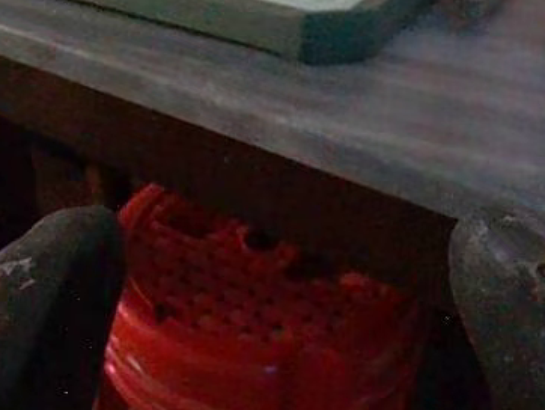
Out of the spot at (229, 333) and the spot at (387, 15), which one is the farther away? It would be the spot at (229, 333).
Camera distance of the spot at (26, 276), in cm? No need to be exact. Close to 7 cm.
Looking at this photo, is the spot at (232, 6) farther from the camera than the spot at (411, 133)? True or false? true
